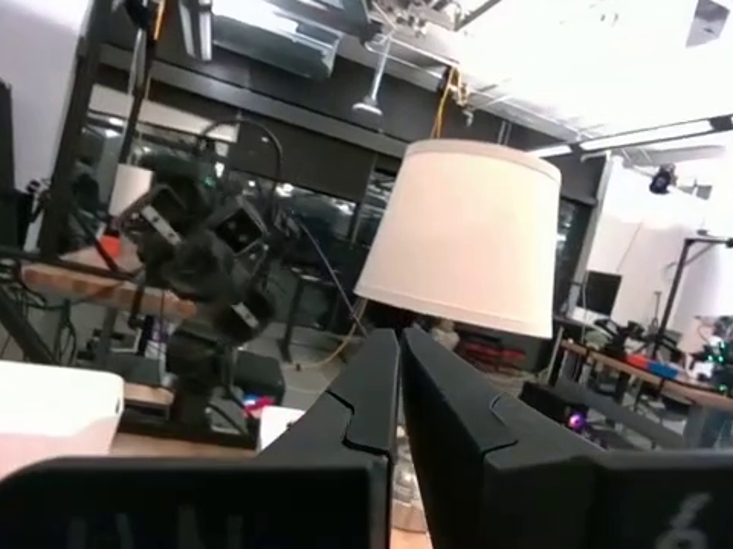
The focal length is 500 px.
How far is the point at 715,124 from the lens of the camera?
3.241 m

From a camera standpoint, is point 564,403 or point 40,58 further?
point 564,403

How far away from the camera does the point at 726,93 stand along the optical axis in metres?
3.202

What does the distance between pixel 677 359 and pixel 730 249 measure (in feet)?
3.827

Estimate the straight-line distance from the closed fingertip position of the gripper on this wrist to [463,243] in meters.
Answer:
0.444

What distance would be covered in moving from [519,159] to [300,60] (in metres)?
3.783

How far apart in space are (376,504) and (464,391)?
4.1cm

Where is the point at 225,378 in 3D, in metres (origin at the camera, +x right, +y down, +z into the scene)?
(-0.198, 0.146, 0.700)

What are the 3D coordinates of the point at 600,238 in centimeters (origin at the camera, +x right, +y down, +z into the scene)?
(207.2, -31.7, 443.5)

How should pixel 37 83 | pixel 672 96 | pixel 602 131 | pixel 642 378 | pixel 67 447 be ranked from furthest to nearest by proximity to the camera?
pixel 602 131, pixel 672 96, pixel 642 378, pixel 37 83, pixel 67 447

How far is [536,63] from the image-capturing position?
359.2cm

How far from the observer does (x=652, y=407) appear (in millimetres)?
3173

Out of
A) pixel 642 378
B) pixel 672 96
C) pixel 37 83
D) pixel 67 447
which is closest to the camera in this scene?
pixel 67 447

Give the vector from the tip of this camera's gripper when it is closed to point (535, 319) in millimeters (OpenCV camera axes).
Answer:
(172, 30, 431)

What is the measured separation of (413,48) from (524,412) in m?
4.162

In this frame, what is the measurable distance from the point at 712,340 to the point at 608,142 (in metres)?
1.802

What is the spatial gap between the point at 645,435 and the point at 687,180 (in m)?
2.527

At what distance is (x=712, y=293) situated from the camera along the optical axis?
3827 mm

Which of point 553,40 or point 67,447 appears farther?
point 553,40

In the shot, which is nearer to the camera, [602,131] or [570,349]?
[570,349]

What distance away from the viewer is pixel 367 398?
0.243 feet

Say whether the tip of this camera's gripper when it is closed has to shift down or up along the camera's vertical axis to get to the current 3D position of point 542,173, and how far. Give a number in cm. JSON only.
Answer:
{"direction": "up", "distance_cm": 12.9}

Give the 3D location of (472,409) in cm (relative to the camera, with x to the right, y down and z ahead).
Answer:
(1.5, 1.9, 7.0)

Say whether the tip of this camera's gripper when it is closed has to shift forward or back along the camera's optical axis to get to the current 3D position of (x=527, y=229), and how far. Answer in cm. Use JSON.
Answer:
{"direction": "forward", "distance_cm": 43.2}

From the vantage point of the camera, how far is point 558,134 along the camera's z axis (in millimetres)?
4407

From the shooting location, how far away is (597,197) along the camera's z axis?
4.489m

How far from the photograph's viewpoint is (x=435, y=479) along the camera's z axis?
8.0 cm
